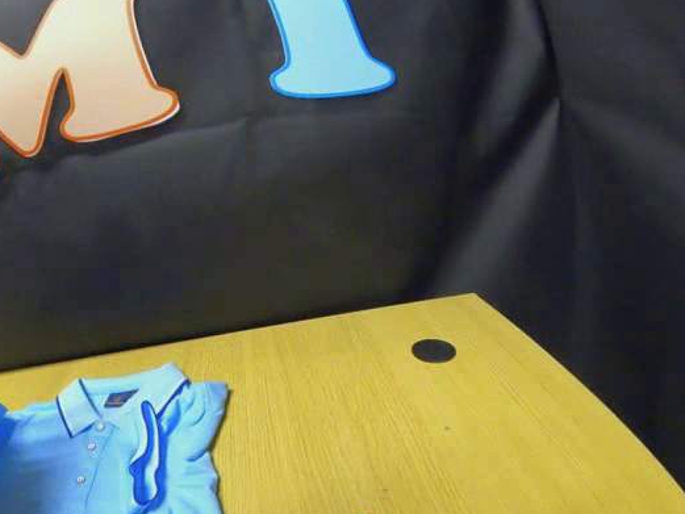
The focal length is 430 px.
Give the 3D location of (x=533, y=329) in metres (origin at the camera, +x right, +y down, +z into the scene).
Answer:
(0.391, 0.139, 0.780)

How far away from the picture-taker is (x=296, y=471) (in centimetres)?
31.3

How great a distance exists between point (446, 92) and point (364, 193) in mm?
226

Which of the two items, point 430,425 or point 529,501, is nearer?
point 529,501

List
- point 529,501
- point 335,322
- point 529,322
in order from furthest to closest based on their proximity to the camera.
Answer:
point 529,322, point 335,322, point 529,501

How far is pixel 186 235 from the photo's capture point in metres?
0.513

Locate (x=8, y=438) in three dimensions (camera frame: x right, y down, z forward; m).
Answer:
(-0.375, 0.217, 0.320)

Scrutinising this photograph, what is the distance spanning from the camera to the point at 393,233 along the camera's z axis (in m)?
0.610

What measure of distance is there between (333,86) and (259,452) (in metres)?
0.500

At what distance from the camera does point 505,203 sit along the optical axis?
68.1 centimetres

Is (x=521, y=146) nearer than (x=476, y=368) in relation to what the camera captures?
No

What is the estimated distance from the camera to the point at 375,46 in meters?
0.521

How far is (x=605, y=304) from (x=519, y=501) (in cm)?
62.2

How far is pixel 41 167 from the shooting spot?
1.377 ft

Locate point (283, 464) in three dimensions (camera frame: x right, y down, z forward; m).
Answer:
(-0.046, 0.203, 0.321)

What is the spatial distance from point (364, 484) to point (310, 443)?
0.241 ft

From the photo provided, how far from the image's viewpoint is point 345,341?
1.751ft

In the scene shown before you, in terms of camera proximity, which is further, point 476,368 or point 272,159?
point 272,159

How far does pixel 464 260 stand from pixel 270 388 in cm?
41.2

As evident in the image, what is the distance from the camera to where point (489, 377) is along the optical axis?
0.437 metres

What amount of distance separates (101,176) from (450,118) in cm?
48.5

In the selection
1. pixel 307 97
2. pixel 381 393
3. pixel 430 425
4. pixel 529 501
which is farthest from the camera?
pixel 307 97

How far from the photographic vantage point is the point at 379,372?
1.505 feet
